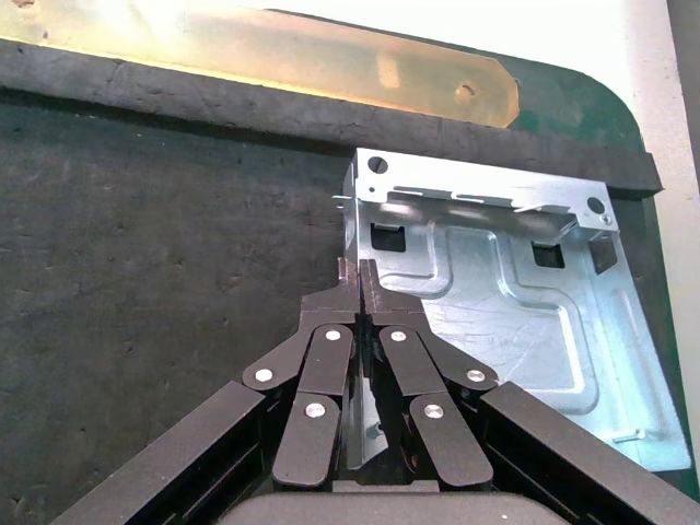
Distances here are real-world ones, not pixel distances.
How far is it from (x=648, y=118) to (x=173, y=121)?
246mm

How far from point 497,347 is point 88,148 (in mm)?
168

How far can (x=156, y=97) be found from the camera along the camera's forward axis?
0.179 meters

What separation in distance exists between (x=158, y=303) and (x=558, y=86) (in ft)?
0.684

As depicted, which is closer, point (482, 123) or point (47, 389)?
point (47, 389)

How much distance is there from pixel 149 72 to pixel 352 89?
0.270 ft

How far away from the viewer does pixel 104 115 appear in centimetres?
17.7

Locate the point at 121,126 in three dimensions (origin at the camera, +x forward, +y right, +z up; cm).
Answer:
(17.8, -8.8, 5.2)

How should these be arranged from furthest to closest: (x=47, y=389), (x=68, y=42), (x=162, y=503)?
(x=68, y=42), (x=47, y=389), (x=162, y=503)

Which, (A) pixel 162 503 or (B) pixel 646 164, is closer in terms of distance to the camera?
(A) pixel 162 503

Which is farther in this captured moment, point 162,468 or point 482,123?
point 482,123

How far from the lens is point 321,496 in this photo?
0.065 metres

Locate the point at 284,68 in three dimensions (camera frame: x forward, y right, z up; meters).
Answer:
(0.201, -0.028, 0.082)

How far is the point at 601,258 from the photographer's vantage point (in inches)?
7.66

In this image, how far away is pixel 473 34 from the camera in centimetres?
26.4

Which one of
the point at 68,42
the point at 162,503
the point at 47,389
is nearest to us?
the point at 162,503

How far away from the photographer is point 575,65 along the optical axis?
0.272 m

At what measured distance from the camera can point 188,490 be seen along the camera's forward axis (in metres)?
0.078

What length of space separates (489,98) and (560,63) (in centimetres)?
7.9

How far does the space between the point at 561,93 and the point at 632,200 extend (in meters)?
0.062

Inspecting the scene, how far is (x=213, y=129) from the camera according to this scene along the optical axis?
0.184 meters

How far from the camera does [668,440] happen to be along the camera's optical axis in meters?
0.162

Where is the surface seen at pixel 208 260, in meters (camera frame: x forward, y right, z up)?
(0.173, -0.052, 0.001)
